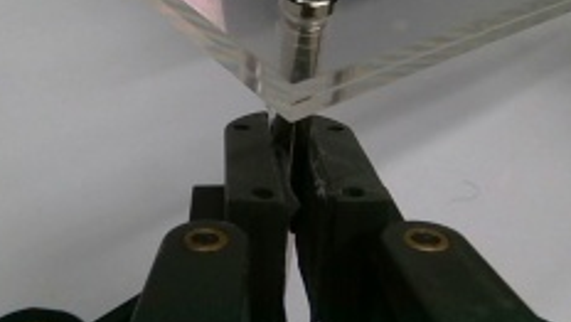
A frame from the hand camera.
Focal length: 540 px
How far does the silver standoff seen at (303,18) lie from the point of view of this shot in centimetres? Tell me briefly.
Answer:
Looks like 8.8 centimeters.
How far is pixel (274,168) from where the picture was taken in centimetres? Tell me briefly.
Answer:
8.8 centimeters from the camera.
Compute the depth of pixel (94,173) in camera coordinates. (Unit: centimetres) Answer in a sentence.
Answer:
It's roughly 16.5 centimeters from the lens.
